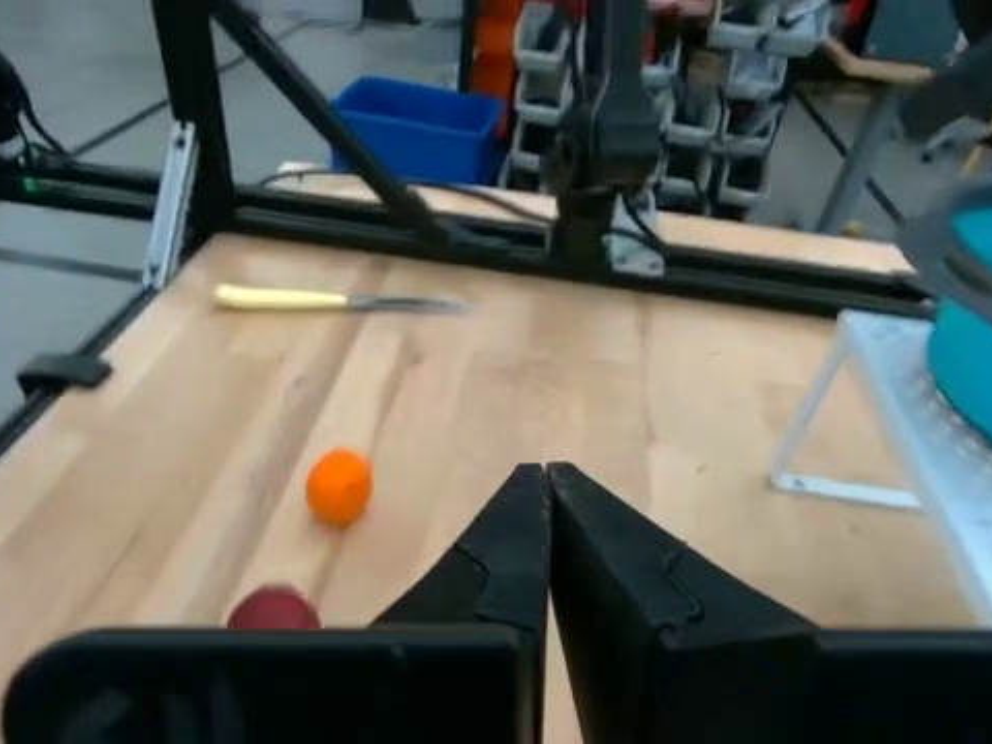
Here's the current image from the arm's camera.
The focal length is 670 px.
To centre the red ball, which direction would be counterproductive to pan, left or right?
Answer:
Right.
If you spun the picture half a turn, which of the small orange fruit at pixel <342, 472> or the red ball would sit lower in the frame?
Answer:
The small orange fruit.
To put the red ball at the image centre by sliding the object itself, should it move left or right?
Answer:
Right.
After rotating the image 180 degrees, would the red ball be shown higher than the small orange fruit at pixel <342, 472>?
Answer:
Yes.
